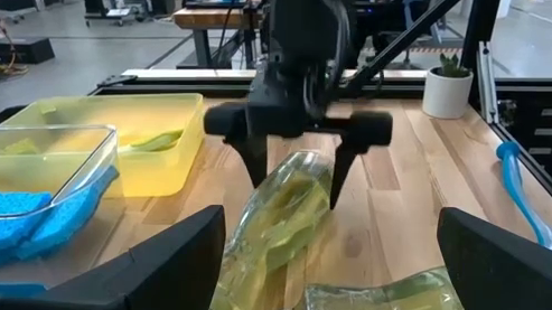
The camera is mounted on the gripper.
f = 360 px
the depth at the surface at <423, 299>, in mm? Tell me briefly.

Somewhere near 245 millimetres.

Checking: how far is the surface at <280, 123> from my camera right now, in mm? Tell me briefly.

296 millimetres, roughly.

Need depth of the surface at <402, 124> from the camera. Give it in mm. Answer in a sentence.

It's about 610 millimetres away.

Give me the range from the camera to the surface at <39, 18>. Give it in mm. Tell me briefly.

Roughly 5506 millimetres from the viewpoint.

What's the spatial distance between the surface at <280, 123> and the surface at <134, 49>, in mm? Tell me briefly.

Around 4385 millimetres.

